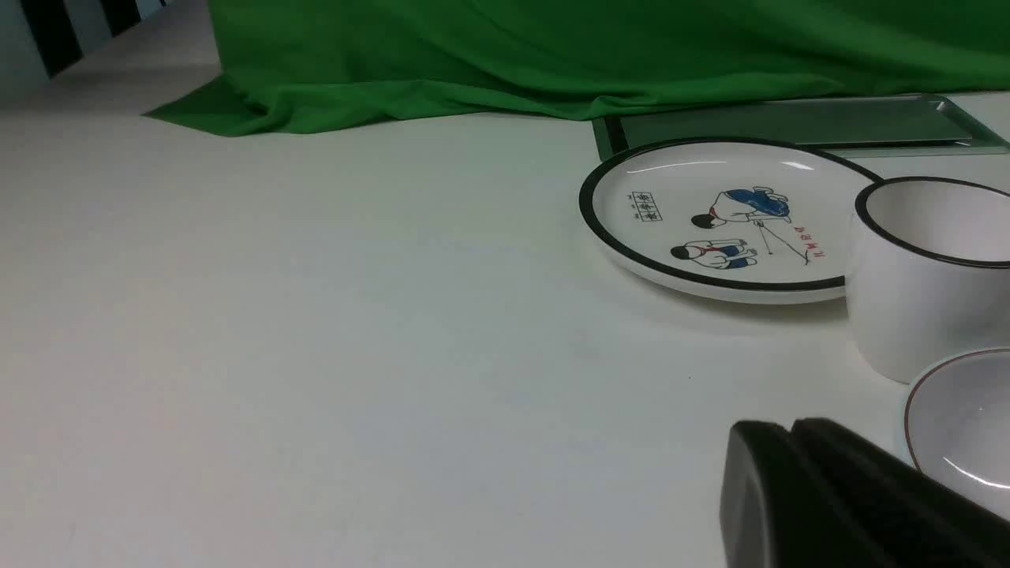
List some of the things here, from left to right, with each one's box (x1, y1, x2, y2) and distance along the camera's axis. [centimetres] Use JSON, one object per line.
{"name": "green cloth", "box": [151, 0, 1010, 136], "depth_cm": 60.3}
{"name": "white plate", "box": [580, 139, 881, 304], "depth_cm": 43.1}
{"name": "green tray", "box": [593, 95, 1010, 160], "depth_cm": 54.8}
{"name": "white cup", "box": [846, 177, 1010, 383], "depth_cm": 27.2}
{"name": "white bowl", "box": [903, 347, 1010, 519], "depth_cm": 29.1}

